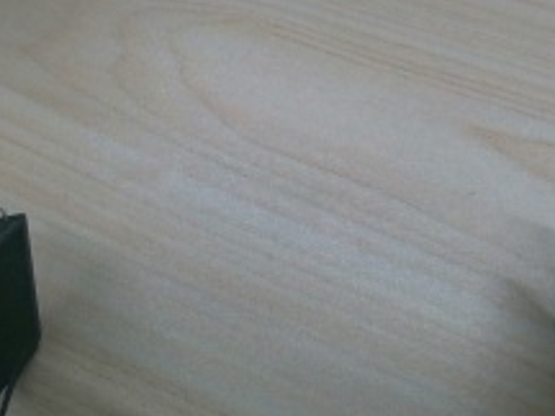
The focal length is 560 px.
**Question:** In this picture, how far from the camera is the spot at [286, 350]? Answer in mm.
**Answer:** 97 mm

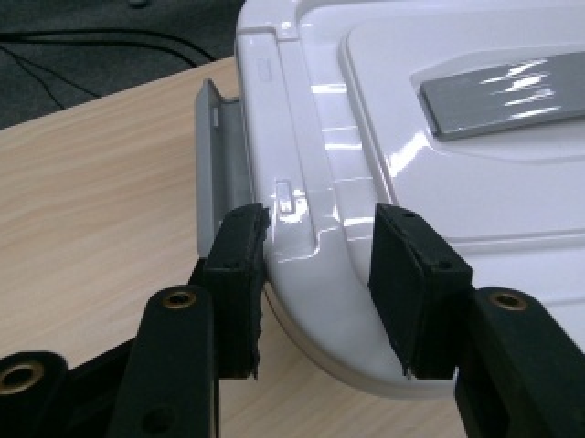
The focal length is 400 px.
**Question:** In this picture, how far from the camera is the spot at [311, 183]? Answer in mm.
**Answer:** 134 mm

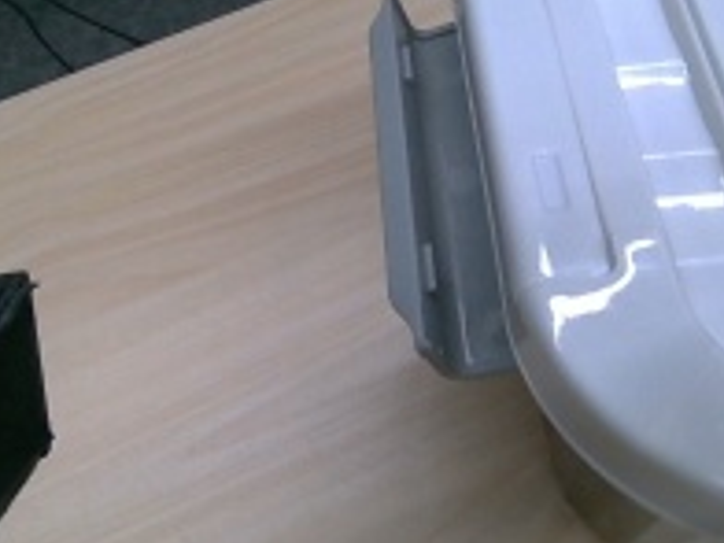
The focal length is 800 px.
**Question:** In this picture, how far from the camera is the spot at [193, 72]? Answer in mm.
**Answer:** 333 mm

